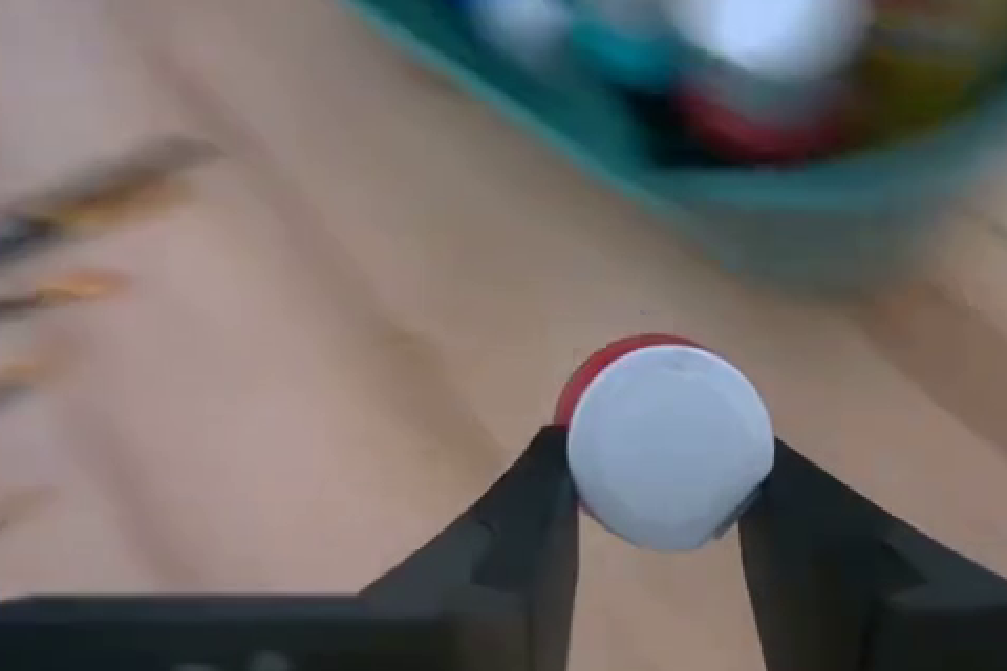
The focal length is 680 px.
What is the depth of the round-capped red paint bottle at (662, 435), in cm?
8.7
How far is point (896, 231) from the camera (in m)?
0.20
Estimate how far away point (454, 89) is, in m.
0.26
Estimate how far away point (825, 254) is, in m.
0.21
